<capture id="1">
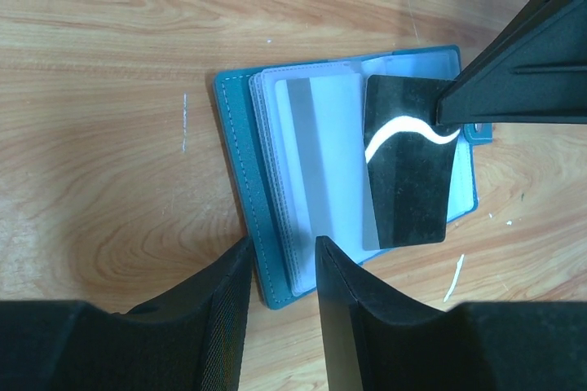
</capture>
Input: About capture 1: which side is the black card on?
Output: right
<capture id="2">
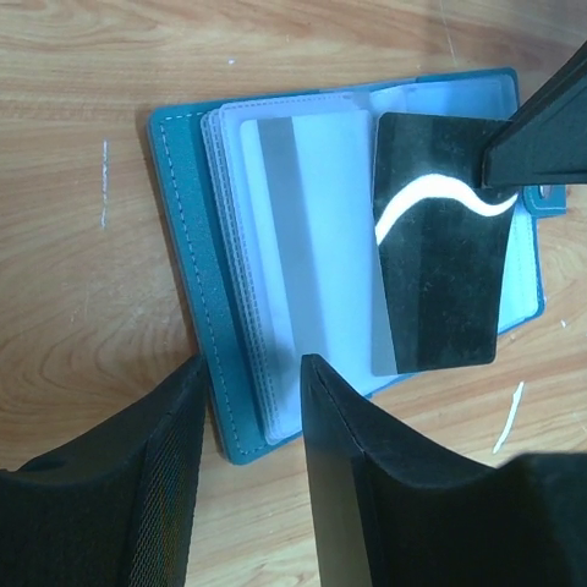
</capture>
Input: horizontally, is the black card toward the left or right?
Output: right
